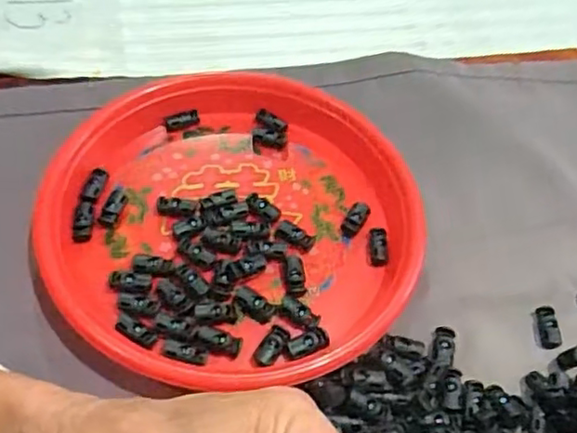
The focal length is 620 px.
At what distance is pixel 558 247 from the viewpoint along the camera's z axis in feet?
1.521

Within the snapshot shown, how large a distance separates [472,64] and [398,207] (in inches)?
7.85

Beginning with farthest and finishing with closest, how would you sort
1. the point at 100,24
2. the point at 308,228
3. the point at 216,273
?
the point at 100,24
the point at 308,228
the point at 216,273

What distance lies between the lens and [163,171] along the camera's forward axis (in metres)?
0.472

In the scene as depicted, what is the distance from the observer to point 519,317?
0.427m

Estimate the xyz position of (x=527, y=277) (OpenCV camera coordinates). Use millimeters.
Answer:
(171, 44, 447)

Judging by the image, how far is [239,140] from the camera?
1.624ft

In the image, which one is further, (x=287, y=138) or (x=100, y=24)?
(x=100, y=24)

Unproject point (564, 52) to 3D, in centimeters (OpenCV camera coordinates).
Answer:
(26.6, -15.8, 60.2)

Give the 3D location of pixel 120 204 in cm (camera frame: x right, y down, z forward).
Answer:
(-11.9, -0.8, 43.9)

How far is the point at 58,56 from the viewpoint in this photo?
530 mm

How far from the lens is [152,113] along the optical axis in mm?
491

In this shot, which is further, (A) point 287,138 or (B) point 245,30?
(B) point 245,30

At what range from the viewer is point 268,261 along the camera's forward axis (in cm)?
42.8

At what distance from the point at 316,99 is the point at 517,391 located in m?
0.257

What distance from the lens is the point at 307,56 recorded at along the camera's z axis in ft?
1.857

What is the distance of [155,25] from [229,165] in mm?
188

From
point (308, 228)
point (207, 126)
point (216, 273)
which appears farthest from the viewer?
point (207, 126)

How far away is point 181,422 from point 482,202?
365mm

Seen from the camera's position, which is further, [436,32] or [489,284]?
[436,32]

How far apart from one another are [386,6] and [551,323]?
0.357 m

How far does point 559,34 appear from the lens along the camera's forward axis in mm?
626

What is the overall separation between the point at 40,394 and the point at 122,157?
0.283 m
